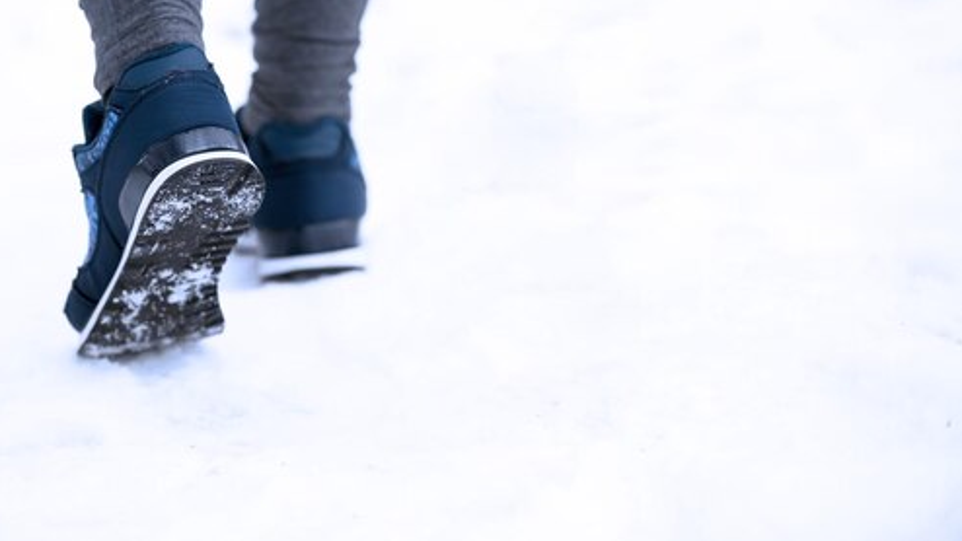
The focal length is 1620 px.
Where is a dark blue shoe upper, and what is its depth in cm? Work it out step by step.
Location: (127, 143)
Edge pixels: (67, 316), (191, 45)
Apparent size = √((191 − 67)² + (316 − 45)²) = 298 px
Physical size ≈ 19.5 cm
Distance = focal length × physical size ÷ apparent size = 1620 × 19.5 ÷ 298 = 106.0 cm
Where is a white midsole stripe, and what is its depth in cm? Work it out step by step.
Location: (143, 211)
Edge pixels: (80, 343), (211, 150)
Apparent size = √((211 − 80)² + (343 − 150)²) = 233 px
Physical size ≈ 14.7 cm
Distance = focal length × physical size ÷ apparent size = 1620 × 14.7 ÷ 233 = 102.2 cm
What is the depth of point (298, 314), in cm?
126.8
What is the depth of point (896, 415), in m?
1.036
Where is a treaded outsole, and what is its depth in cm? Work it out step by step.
Location: (176, 257)
Edge pixels: (117, 355), (238, 152)
Apparent size = √((238 − 117)² + (355 − 152)²) = 236 px
Physical size ≈ 15.8 cm
Distance = focal length × physical size ÷ apparent size = 1620 × 15.8 ÷ 236 = 108.5 cm
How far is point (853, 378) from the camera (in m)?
1.084
